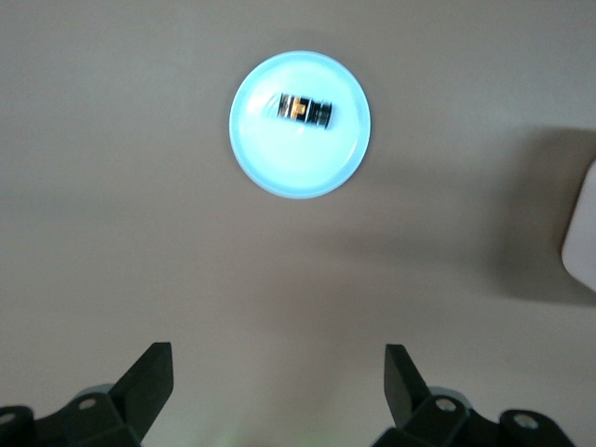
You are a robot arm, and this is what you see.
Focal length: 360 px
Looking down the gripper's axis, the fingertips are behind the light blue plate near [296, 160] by 347 millimeters.
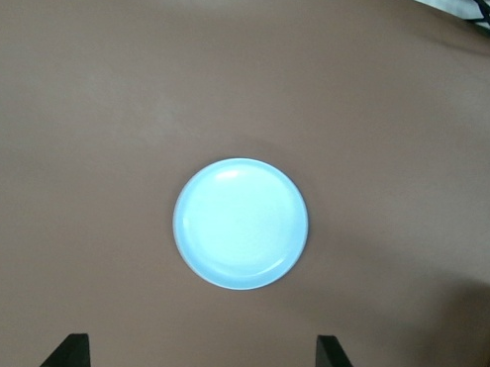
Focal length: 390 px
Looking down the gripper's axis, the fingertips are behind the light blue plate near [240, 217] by 388 millimeters.
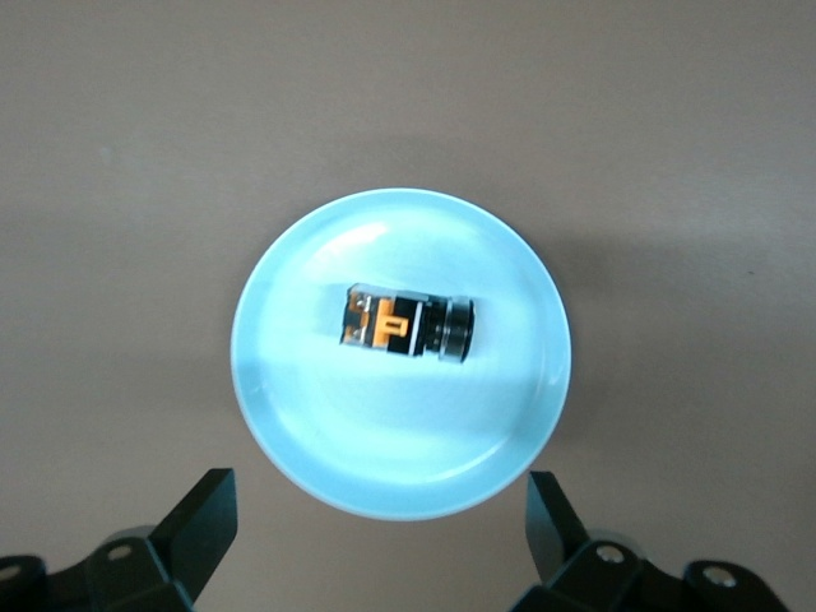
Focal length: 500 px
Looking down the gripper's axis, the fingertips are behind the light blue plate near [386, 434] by 126 millimeters.
